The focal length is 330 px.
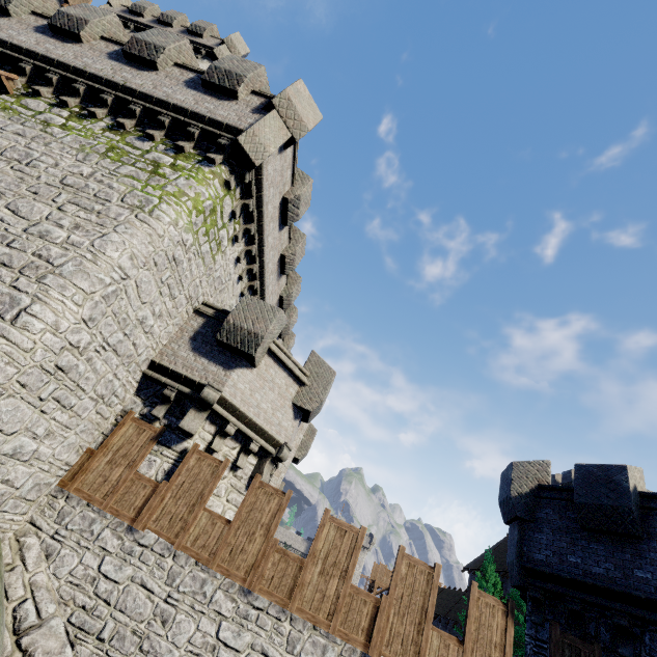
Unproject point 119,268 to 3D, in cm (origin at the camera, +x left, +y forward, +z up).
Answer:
(463, 736, 134)

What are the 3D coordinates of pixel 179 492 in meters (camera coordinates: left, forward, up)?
(3.79, 8.41, -4.14)

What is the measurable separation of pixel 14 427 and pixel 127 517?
3.31 metres

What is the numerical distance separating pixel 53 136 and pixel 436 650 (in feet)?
52.6

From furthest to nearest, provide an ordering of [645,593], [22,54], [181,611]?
[22,54], [645,593], [181,611]

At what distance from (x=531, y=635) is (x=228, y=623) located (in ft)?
28.1

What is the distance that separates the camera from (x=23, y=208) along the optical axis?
24.6ft

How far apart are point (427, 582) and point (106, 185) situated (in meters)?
12.6

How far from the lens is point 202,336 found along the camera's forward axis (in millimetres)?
10448

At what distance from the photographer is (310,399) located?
1170 cm

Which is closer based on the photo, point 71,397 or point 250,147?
point 71,397

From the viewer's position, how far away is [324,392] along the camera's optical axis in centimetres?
1190

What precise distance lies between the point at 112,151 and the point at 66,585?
34.8 feet

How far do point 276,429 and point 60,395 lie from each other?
586 cm

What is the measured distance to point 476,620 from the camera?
7.85 metres

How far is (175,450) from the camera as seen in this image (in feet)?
29.7

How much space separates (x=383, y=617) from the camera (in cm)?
758

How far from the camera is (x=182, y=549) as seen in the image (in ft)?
25.6

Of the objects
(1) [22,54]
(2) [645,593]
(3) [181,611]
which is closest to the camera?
(3) [181,611]

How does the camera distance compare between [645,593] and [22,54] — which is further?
[22,54]

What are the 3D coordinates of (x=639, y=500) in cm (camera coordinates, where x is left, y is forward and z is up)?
(-863, 922, -478)

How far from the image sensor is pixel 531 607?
976 cm

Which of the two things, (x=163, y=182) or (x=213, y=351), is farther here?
(x=213, y=351)
